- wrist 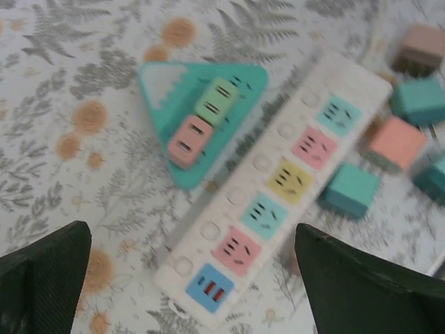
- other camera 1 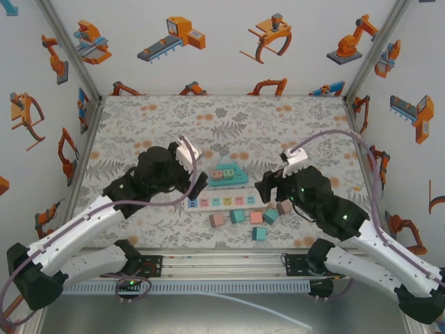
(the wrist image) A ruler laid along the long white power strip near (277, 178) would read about 11.7 inches.
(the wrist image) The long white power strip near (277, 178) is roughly 3.0 inches across.
